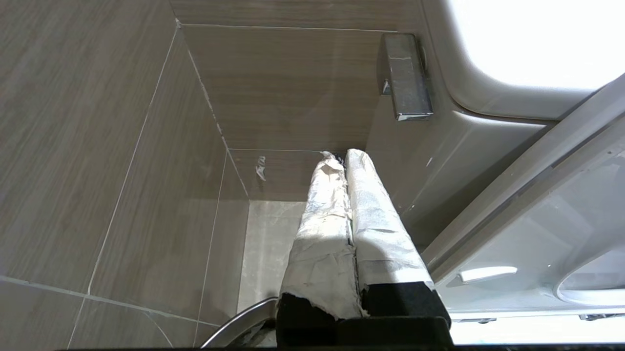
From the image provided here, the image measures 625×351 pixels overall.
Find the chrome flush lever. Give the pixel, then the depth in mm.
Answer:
(406, 78), 239 mm

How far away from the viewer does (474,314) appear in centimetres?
41.0

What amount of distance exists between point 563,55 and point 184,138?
446 millimetres

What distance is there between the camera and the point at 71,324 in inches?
10.01

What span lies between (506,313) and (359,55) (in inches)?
16.49

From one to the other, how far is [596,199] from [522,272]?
0.402ft

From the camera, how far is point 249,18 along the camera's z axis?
0.42 m

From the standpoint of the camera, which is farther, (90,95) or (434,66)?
(90,95)

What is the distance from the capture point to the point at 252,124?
60.3cm

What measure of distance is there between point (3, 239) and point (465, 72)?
306mm

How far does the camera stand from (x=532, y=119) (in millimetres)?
183

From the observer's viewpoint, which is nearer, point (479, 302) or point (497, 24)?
point (497, 24)

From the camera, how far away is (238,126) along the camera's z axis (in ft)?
1.99

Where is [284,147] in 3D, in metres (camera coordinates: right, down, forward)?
(-0.058, -0.066, 0.677)

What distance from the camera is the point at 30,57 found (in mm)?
218

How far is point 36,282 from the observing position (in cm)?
22.2

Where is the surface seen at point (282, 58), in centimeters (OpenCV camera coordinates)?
(-4.5, -18.3, 48.3)

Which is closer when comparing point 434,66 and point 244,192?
point 434,66
